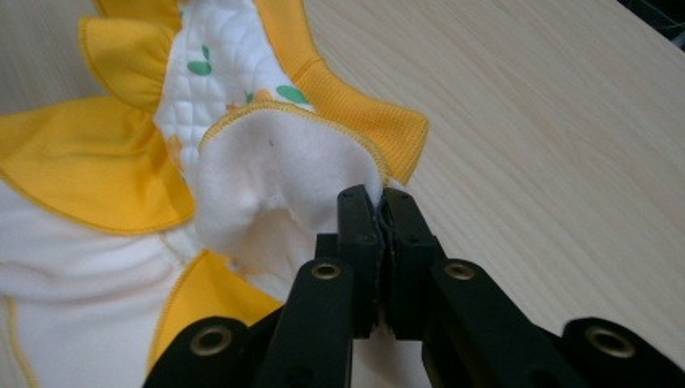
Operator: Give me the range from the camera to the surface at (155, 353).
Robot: Looks like 0.163 m.
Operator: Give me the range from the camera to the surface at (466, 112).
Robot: Looks like 0.256 m.
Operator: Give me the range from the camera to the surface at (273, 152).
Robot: Looks like 0.097 m.
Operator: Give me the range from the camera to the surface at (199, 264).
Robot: Looks like 0.187 m.
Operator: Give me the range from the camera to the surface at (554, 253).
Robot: Looks like 0.217 m.
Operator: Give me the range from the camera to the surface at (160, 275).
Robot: Looks like 0.183 m.
